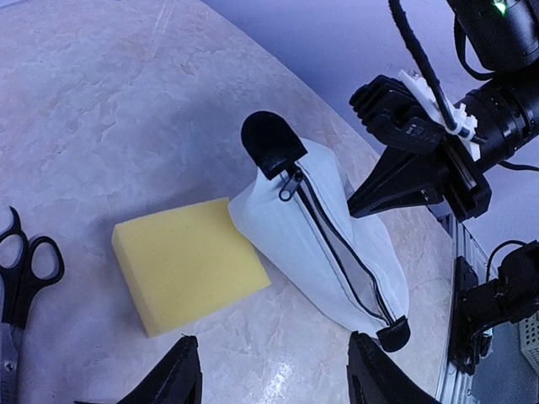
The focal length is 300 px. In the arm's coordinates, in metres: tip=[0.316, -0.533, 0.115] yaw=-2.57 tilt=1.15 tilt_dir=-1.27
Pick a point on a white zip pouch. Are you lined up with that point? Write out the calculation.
White zip pouch: at (338, 256)
Spot straight below the gripper: (191, 365)
Gap right in the image ~ 0.075 m
Gap up in the image ~ 0.069 m
Image right, in the arm's axes = (cos(yaw), sin(yaw)) = (cos(-2.57), sin(-2.57)) = (-0.841, -0.541)
Image up, in the arm's axes = (-sin(yaw), cos(yaw)) = (0.541, -0.841)
Move = gap right * image right + gap up * image up = 0.075 * (-0.841, -0.541) + 0.069 * (0.541, -0.841) = (-0.026, -0.099) m
Target = tip + move = (0.316, -0.533) + (-0.026, -0.099) = (0.290, -0.632) m
Length of the move = sqrt((-0.026)**2 + (-0.099)**2) = 0.102 m
Lined up (within 0.02 m)? 0.102 >= 0.02, so no
